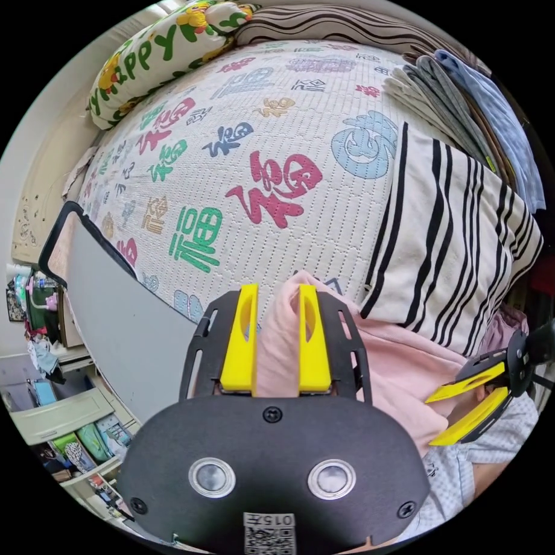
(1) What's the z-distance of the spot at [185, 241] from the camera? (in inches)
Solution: 12.6 inches
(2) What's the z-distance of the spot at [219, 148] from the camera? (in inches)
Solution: 12.0 inches
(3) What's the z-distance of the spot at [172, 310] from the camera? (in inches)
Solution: 11.9 inches
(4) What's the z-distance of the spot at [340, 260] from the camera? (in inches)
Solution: 9.9 inches
